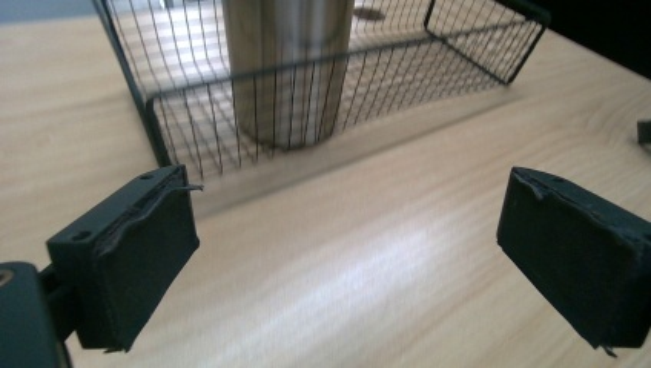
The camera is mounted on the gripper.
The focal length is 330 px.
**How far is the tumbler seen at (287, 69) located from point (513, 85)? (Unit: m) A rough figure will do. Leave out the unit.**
0.27

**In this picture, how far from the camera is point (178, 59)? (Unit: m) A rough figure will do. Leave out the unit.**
0.32

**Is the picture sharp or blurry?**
The picture is somewhat blurry, especially in the background.

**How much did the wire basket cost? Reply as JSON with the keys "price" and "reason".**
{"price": null, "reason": "The photo doesn't show what the basket cost."}

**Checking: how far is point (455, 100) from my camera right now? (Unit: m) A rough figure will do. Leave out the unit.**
0.32

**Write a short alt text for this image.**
A robot gripper's two dark jaws open over a wood-grain surface, with a metallic cylinder in a black wire basket behind them.

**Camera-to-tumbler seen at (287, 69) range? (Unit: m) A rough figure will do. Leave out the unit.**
0.20

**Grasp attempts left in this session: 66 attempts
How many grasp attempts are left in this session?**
There are 66 grasp attempts left in this session.

